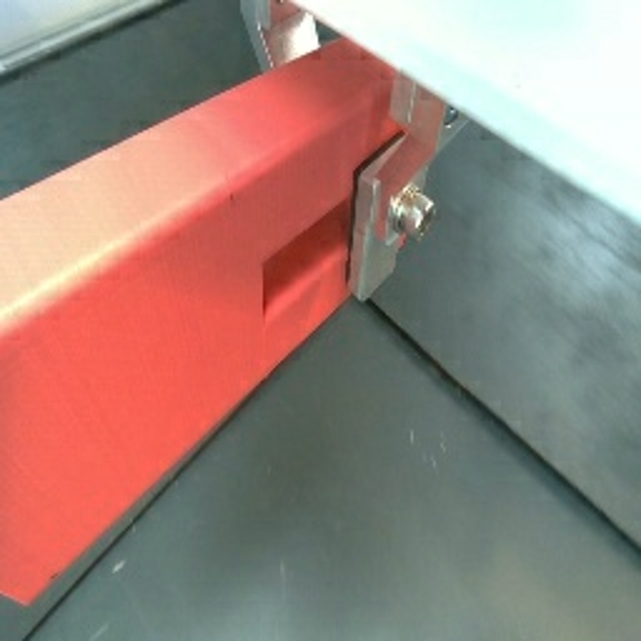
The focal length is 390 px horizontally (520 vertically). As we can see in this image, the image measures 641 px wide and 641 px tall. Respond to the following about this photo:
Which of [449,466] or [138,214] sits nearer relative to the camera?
[138,214]

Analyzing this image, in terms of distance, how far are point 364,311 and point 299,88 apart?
258 millimetres

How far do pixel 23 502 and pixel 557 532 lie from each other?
318mm

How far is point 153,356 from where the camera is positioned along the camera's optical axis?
0.10 m

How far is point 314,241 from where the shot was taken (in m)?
0.14

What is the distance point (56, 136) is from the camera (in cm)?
23.4

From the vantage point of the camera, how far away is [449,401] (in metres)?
0.32

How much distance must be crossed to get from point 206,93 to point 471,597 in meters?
0.32

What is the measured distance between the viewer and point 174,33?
10.58 inches

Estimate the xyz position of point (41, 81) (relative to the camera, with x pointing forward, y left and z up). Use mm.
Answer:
(229, 161, 107)

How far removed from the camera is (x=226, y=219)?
0.10 m

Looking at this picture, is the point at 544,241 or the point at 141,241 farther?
the point at 544,241

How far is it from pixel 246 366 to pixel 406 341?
24.6 centimetres

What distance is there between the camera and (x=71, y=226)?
8.2 cm

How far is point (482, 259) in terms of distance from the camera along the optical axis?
1.029ft

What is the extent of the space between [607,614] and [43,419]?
13.03 inches

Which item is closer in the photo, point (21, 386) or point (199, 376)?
point (21, 386)

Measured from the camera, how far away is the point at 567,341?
0.29 meters

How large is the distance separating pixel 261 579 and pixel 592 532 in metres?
0.24

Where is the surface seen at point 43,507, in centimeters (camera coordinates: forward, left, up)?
(9.3, 6.5, -3.3)

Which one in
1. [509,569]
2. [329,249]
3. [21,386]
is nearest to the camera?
[21,386]

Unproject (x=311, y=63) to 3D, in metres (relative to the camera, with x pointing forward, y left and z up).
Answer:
(0.121, 0.000, 0.061)

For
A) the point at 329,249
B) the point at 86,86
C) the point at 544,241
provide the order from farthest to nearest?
the point at 544,241 > the point at 86,86 > the point at 329,249
